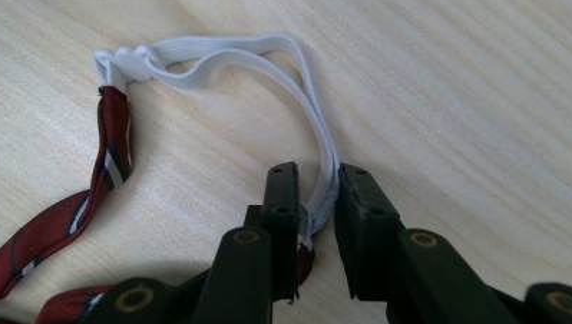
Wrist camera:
Input: What's the depth of the spot at column 192, row 194 in this frame? I need it in inches. Format: JSON
Output: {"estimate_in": 4.5}
Input: please estimate depth for the spot at column 360, row 129
I need it in inches. Format: JSON
Output: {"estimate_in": 4.5}
Input: Let me know the depth of the spot at column 144, row 257. I need it in inches. Format: JSON
Output: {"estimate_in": 4.6}
Input: For this image, is the spot at column 281, row 145 less than 3 inches away from the camera? Format: JSON
Output: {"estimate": false}
Input: Range to the spot at column 156, row 122? I need it in inches. Format: JSON
Output: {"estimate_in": 4.5}
